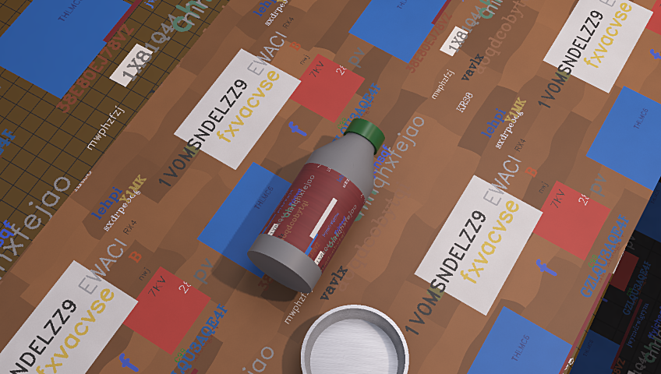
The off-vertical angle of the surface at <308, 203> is 83 degrees.
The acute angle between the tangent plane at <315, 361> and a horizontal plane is 0 degrees.
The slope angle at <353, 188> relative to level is 42 degrees.
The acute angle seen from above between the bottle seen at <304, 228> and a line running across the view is 60 degrees.
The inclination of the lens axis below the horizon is 66 degrees.
